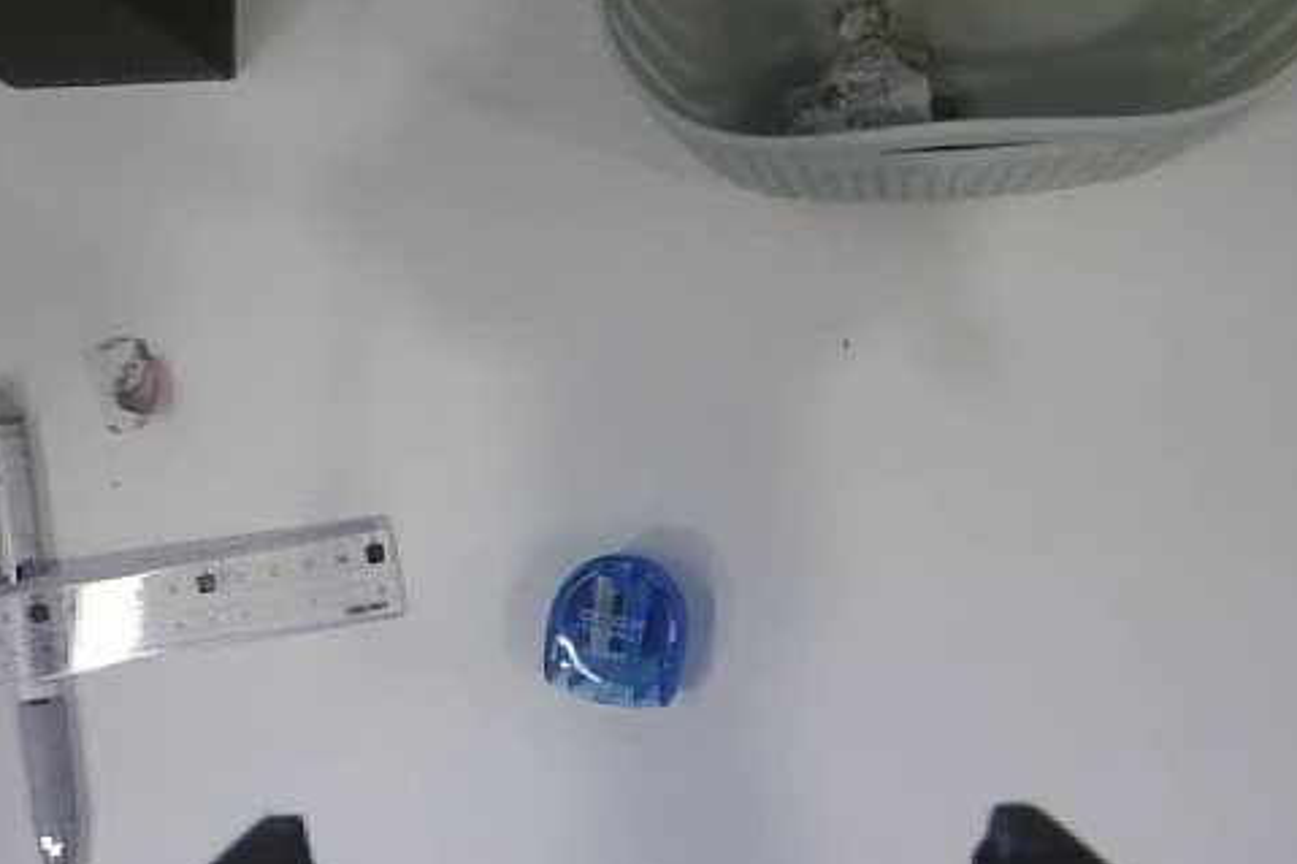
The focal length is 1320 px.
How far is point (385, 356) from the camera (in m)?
0.381
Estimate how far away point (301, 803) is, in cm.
38.6
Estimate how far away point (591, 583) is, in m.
0.351
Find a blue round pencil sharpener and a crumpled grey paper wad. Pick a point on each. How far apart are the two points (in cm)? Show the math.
Blue round pencil sharpener: at (618, 629), depth ≈ 34.9 cm
Crumpled grey paper wad: at (865, 71), depth ≈ 33.9 cm
Gap across the image ≈ 15.5 cm
Depth gap = 34.9 - 33.9 = 1.0 cm
Distance = √(gap across the image² + depth gap²) = √(15.5² + 1.0²) = 15.5 cm
